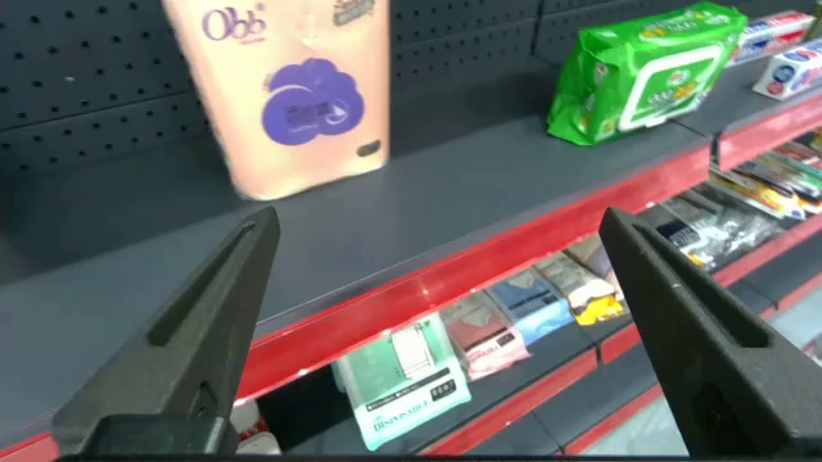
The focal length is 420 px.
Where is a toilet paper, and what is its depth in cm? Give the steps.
Pixel: (302, 89)
Opposite edges: (202, 100), (388, 100)
Apparent size = 388 − 202 = 186 px
Actual size ≈ 15.8 cm
Distance = focal length × actual size ÷ apparent size = 420 × 15.8 ÷ 186 = 35.7 cm
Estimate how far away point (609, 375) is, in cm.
109.8
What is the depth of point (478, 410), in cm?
68.0
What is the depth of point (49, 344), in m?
0.29
